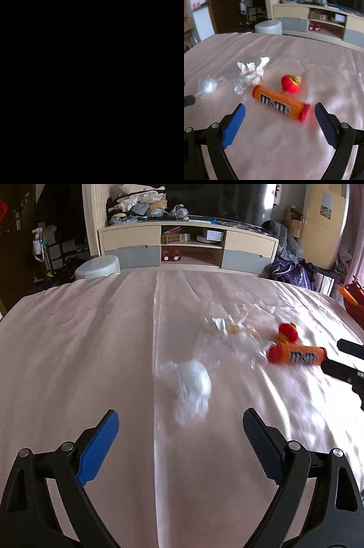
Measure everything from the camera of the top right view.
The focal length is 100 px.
need width of the small red lantern ornament at column 290, row 83
(1) 0.068m (2) 0.016m (3) 0.008m (4) 0.033m
4
Which is farther from the spot the photo was taken from, the crumpled white tissue at column 254, row 71 or the small red lantern ornament at column 290, row 83?
(1) the small red lantern ornament (2) the crumpled white tissue
2
